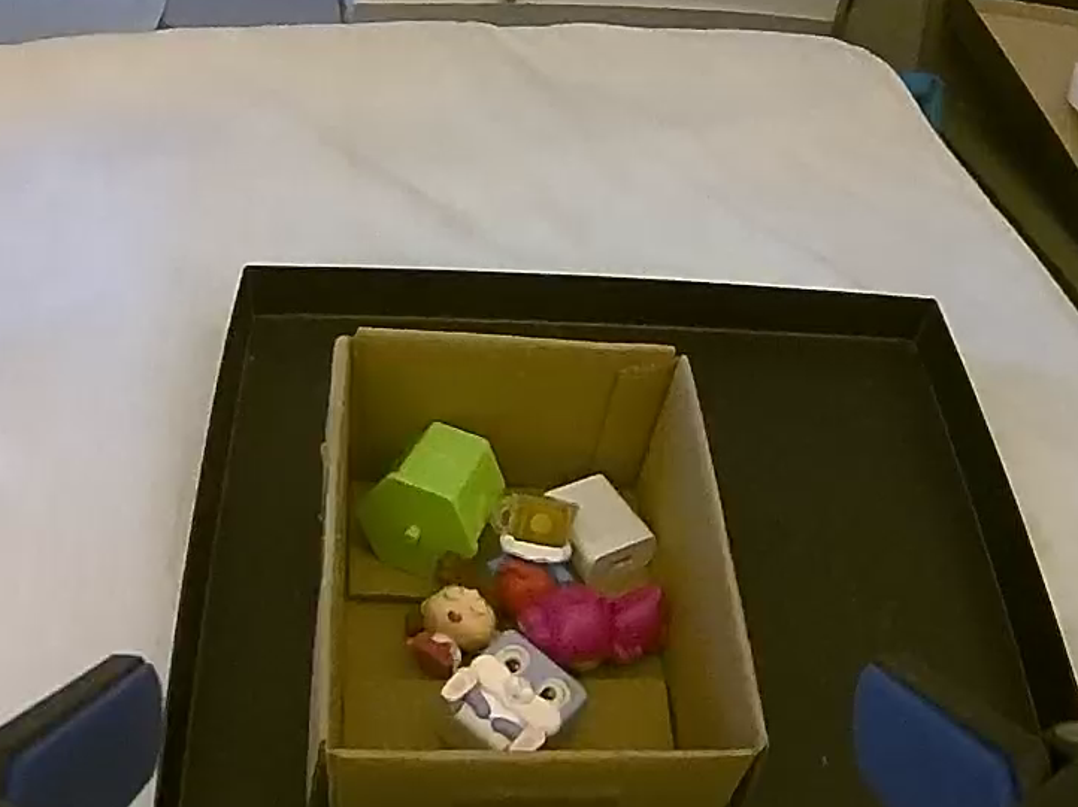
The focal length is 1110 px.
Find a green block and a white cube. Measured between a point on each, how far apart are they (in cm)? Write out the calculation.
Green block: at (432, 497), depth ≈ 47.3 cm
White cube: at (600, 528), depth ≈ 50.7 cm
Offset across the image ≈ 7.7 cm
Depth offset = 50.7 - 47.3 = 3.4 cm
Distance = √(offset across the image² + depth offset²) = √(7.7² + 3.4²) = 8.4 cm
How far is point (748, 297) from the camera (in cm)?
63.8
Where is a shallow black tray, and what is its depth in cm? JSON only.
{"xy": [883, 482], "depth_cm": 58.4}
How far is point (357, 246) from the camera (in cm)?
69.4
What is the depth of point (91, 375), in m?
0.59
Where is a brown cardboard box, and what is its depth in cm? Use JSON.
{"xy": [539, 786], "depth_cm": 36.6}
